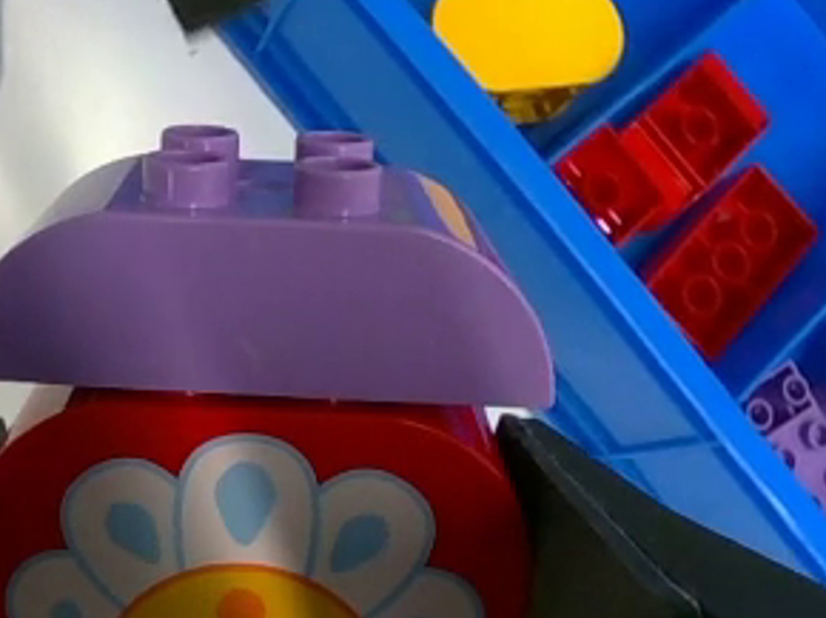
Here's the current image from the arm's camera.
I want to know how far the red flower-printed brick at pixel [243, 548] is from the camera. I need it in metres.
0.120 metres
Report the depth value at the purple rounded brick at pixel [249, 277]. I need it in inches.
4.4 inches
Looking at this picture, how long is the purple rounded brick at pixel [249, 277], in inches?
2.0 inches
